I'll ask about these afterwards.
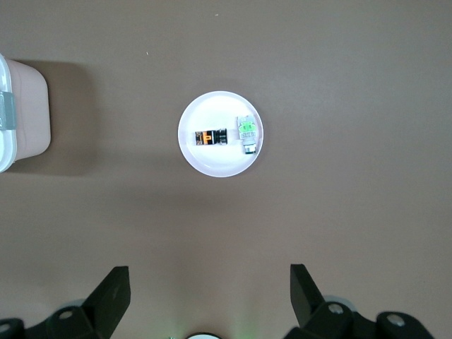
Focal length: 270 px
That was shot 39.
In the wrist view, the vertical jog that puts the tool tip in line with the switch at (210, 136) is three inches up.
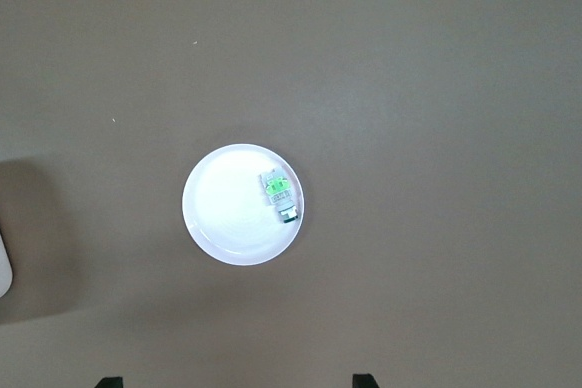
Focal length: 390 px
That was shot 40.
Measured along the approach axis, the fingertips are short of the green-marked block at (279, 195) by sixteen inches.
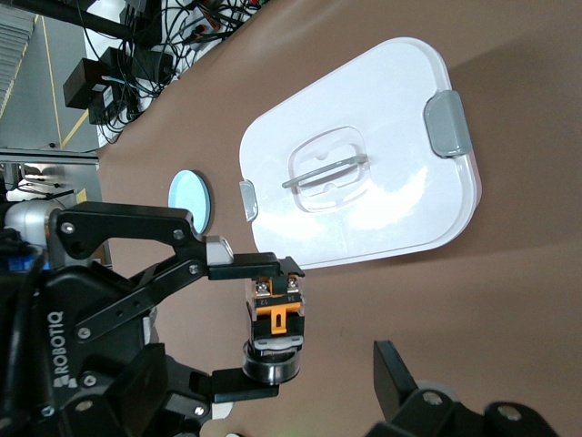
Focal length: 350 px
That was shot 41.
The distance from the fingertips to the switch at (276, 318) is one inch.
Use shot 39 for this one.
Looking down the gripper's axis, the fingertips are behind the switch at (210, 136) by seventeen inches.
